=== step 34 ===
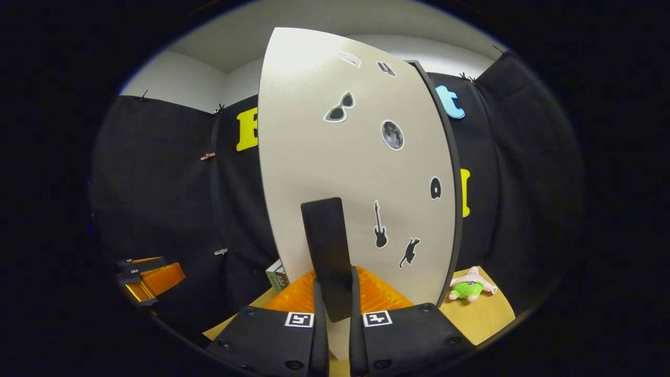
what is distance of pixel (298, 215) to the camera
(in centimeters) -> 11.6 centimetres.
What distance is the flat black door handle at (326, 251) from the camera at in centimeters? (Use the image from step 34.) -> 11.0 centimetres.
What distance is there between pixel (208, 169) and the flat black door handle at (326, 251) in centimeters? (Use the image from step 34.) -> 97.4 centimetres.
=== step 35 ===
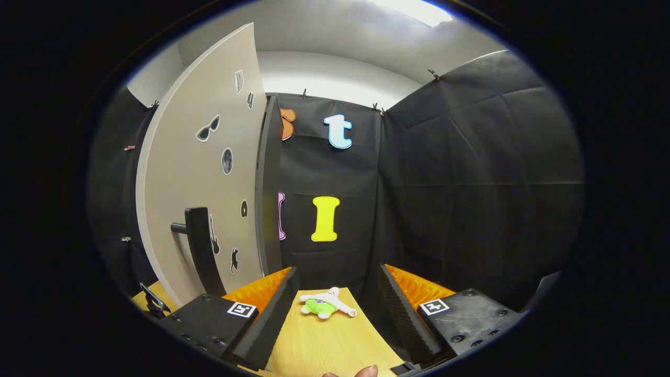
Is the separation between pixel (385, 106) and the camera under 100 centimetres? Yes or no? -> Yes.
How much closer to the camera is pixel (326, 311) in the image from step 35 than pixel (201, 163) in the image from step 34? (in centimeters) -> 46.4 centimetres.
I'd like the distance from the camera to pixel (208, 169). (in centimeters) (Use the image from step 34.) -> 74.5 centimetres.
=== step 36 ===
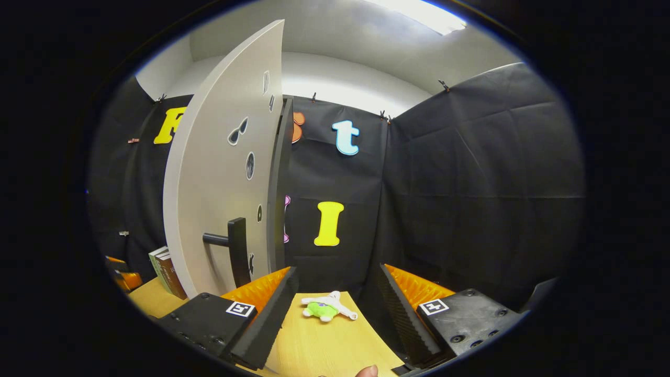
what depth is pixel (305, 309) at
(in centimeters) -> 26.0 centimetres.
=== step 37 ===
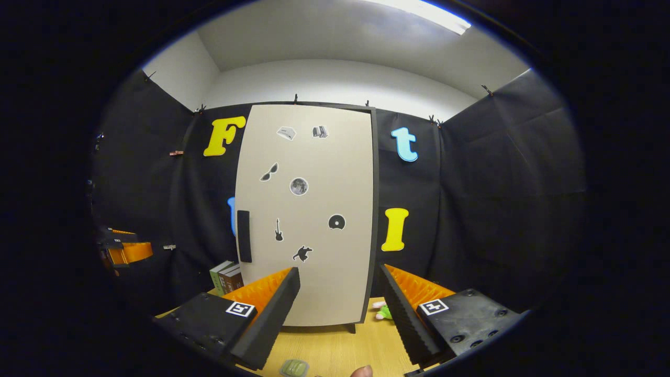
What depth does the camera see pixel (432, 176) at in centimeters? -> 96.3 centimetres.
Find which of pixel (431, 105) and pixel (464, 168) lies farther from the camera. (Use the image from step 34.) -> Pixel (464, 168).
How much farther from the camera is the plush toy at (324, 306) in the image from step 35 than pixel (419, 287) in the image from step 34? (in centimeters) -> 9.8 centimetres.
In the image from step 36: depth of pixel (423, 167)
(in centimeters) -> 39.6 centimetres.
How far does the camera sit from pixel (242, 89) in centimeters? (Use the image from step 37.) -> 80.3 centimetres.
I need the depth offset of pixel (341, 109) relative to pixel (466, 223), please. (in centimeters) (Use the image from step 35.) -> 28.3 centimetres.
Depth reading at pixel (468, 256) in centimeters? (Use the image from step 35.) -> 22.2 centimetres.
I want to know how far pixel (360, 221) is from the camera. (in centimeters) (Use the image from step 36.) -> 52.8 centimetres.
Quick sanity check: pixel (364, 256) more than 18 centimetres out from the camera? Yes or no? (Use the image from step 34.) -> No.
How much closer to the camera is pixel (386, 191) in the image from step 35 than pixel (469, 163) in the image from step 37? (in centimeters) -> 31.1 centimetres.
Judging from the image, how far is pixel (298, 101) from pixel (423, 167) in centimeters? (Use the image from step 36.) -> 45.4 centimetres.
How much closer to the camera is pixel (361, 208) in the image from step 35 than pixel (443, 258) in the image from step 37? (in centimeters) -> 34.9 centimetres.
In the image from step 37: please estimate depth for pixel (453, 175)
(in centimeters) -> 93.1 centimetres.
